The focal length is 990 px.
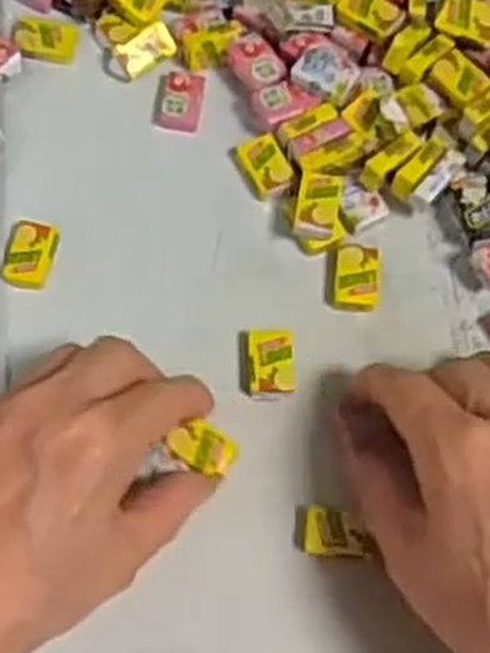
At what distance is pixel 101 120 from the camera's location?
0.422m

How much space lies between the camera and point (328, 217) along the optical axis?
397mm

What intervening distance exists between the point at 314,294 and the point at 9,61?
169 millimetres

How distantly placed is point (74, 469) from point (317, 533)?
0.350 ft

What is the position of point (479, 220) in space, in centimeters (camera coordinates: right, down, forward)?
(9.3, -4.3, 40.2)

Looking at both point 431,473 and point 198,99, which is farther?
point 198,99

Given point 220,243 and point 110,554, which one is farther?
point 220,243

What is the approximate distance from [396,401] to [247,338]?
7.3 centimetres

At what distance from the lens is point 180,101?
1.375 ft

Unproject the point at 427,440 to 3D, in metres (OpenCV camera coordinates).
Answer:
(0.056, 0.035, 0.312)

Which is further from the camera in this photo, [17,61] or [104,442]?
[17,61]

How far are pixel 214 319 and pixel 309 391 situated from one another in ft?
0.157

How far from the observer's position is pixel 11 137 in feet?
1.357

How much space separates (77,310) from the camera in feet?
1.293

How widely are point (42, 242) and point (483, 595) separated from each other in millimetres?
213

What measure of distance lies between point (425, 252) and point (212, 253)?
0.087 m

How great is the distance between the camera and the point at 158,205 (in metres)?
0.415

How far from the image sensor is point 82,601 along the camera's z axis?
0.971ft

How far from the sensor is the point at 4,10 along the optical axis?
1.444ft

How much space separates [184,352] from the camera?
39.2 cm

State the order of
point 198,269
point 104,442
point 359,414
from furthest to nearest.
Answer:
point 198,269
point 359,414
point 104,442

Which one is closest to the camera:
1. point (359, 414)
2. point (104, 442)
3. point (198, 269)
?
point (104, 442)

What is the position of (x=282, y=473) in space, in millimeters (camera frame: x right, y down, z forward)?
(14, 56, 382)
